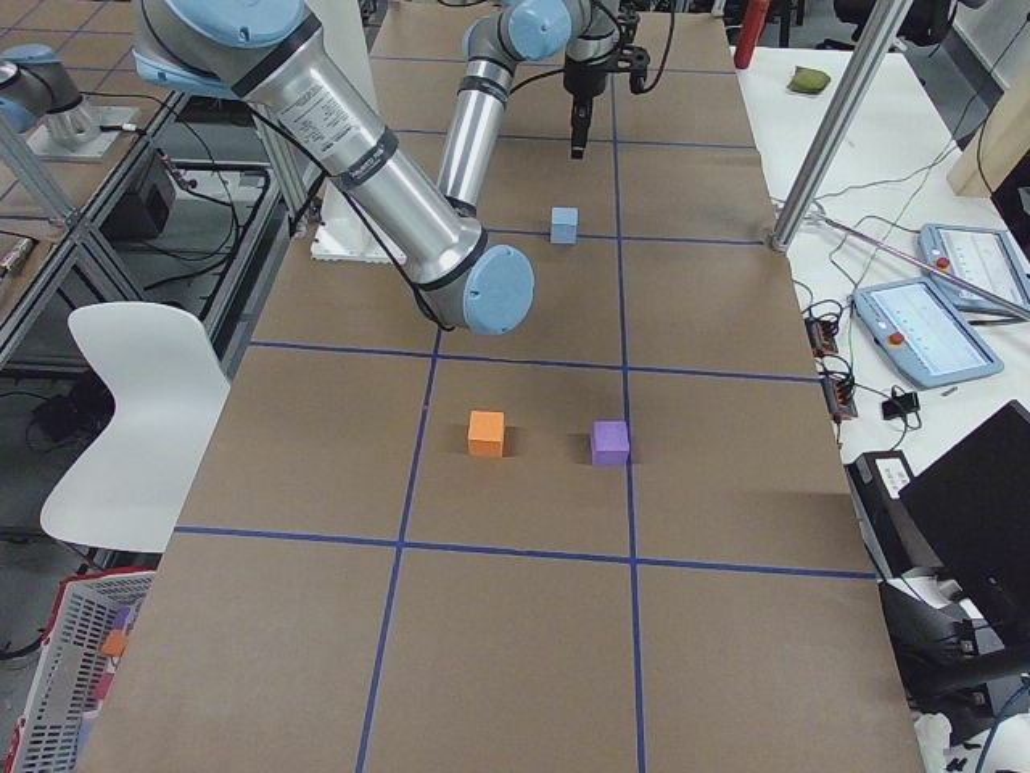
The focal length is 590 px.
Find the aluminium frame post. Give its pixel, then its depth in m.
(882, 24), 1.013 m
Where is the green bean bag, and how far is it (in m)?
(810, 81), 2.015 m
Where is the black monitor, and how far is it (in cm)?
(972, 506), 86.5 cm
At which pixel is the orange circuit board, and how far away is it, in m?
(839, 392), 1.276 m
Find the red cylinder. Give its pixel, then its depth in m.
(752, 24), 2.014 m
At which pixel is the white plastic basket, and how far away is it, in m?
(90, 617), 1.660 m
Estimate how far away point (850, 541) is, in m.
1.023
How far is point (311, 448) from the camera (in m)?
1.123
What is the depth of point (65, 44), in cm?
205.4
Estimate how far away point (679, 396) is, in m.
1.192
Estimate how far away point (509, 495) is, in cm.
106.6
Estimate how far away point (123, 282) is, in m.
1.719
